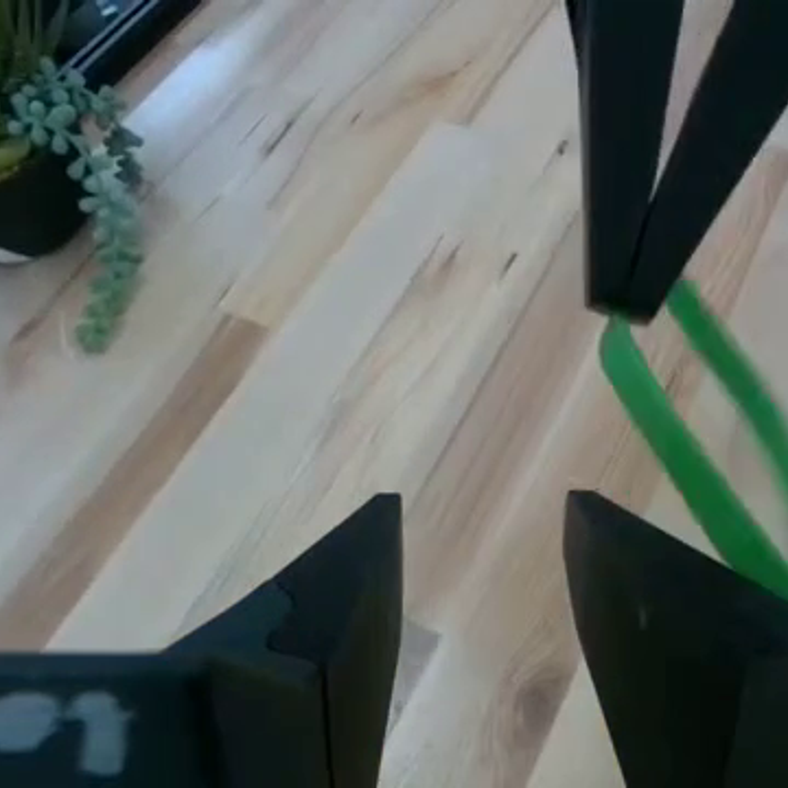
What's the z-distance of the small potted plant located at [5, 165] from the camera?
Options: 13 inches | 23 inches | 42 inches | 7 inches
13 inches
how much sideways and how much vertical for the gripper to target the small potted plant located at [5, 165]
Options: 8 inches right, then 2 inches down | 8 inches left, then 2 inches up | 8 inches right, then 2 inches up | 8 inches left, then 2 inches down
8 inches left, then 2 inches up
